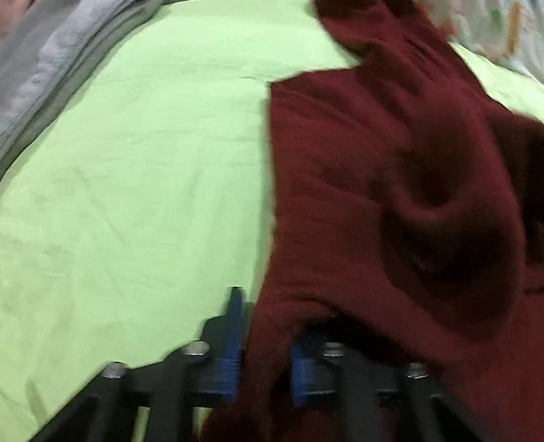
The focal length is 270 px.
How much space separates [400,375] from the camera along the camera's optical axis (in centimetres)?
6.8

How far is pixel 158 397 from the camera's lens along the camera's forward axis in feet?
0.178

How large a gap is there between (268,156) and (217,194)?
0.043 m

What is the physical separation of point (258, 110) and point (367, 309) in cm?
16.1

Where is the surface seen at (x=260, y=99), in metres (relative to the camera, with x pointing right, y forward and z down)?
(-0.009, 0.207, -0.100)

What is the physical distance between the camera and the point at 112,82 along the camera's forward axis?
22.4 cm

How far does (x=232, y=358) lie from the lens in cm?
7.5

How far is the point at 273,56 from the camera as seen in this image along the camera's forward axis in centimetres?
23.7

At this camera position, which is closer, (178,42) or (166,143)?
(166,143)

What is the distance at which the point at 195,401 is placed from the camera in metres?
0.064

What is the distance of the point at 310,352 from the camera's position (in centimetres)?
7.9

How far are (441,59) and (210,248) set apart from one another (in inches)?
12.79

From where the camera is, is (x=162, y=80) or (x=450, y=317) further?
(x=162, y=80)

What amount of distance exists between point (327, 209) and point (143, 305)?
0.106 meters

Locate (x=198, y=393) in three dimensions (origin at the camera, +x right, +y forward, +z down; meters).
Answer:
(-0.020, 0.063, 0.049)

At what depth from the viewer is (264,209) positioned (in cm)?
15.2

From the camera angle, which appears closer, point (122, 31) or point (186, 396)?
point (186, 396)

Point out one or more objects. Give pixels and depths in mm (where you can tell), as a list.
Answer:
- lime-green sheet (127, 176): 164 mm
- sweater (425, 194): 133 mm
- folded grey cloth (3, 105)
